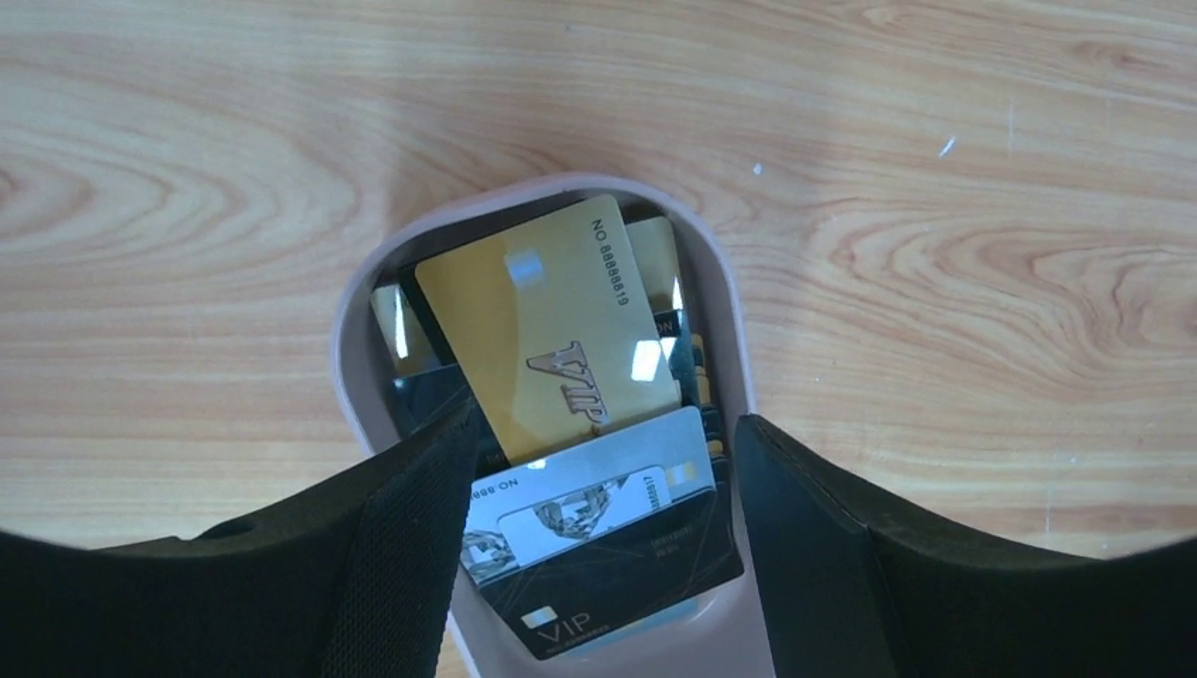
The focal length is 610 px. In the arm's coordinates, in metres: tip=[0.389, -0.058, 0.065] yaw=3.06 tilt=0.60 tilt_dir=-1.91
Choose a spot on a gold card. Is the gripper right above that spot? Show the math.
Gold card: pixel (534, 293)
Spot straight below the gripper: (592, 383)
Error right in the image ≈ -0.016 m
Error up in the image ≈ 0.028 m
Image right, in the arm's axes = (cos(yaw), sin(yaw)) = (cos(3.06), sin(3.06)) = (-0.997, 0.082)
Image up, in the arm's axes = (-sin(yaw), cos(yaw)) = (-0.082, -0.997)
Move = error right * image right + error up * image up = -0.016 * (-0.997, 0.082) + 0.028 * (-0.082, -0.997) = (0.014, -0.029) m
Goal = tip + move = (0.389, -0.058) + (0.014, -0.029) = (0.403, -0.087) m
Length of the move = sqrt(0.014^2 + (-0.029)^2) = 0.032 m
Lined up (within 0.02 m)? 0.032 >= 0.02, so no
